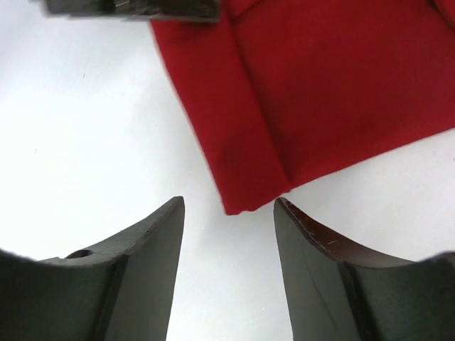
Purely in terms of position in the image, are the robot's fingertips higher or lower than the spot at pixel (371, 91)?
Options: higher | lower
lower

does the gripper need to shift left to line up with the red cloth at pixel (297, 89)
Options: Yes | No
No

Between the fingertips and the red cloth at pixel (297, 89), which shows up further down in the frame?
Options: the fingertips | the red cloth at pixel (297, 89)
the fingertips

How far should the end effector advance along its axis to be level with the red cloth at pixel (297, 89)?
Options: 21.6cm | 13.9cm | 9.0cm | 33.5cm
9.0cm

